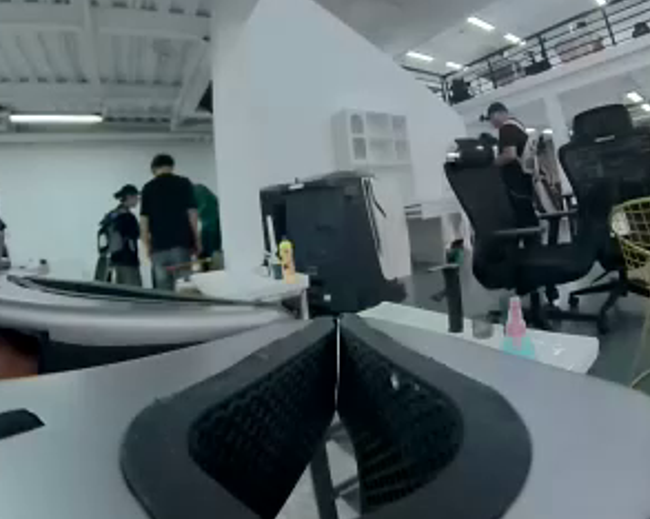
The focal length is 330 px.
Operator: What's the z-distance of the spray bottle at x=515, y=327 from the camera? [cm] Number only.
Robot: 47.1
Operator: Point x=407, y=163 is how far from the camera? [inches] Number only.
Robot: 145.0
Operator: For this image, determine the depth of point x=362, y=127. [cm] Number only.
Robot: 333.6
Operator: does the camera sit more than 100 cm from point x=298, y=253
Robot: yes
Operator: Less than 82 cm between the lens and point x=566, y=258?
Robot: no
